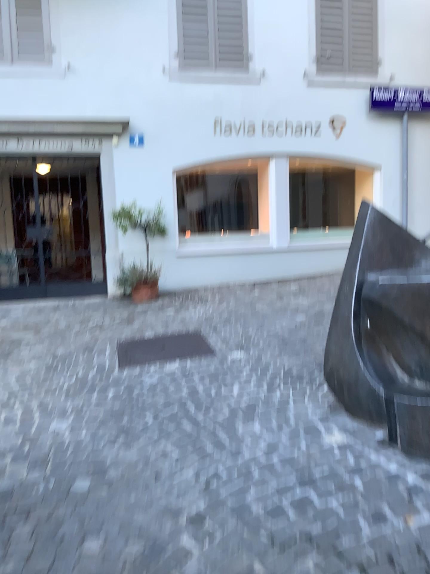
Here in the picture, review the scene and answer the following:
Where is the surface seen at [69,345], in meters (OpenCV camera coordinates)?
(-1.29, 0.58, 4.27)

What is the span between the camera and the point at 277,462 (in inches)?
91.0

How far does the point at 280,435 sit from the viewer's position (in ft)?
8.43

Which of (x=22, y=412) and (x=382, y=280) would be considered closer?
(x=382, y=280)

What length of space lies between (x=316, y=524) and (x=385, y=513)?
0.89 ft

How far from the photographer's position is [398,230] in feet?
8.81

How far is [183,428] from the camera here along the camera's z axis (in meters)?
2.75

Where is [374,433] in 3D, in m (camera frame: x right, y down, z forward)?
(0.81, 0.77, 2.43)

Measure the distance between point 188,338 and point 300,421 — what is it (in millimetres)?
1742

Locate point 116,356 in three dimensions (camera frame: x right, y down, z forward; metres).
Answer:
(-0.80, 0.62, 3.91)

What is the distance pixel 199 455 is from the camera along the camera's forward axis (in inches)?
96.5

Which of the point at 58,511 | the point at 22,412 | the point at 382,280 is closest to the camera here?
the point at 58,511

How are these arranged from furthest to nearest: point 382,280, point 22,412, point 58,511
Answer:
point 22,412 → point 382,280 → point 58,511

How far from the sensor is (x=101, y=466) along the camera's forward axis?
2420mm

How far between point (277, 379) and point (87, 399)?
4.36 ft

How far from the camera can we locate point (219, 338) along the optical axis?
14.2 ft

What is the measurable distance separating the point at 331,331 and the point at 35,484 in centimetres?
172

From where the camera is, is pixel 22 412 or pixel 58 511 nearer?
pixel 58 511

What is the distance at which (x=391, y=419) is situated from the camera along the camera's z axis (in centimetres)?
228

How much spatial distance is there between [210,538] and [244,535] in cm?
14

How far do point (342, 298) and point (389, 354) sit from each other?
1.33 ft

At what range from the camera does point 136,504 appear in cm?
210
